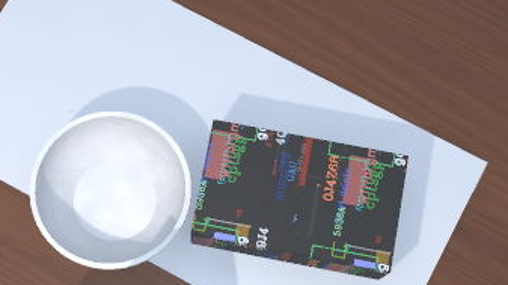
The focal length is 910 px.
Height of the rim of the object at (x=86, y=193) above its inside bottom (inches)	1.7
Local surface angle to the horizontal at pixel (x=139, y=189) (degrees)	0
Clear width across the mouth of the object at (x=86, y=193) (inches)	4.9
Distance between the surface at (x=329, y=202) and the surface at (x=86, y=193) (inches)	8.3
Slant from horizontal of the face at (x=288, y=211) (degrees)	0
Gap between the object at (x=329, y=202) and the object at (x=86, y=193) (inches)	0.2
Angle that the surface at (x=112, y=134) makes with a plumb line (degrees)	34
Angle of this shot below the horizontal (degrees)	74
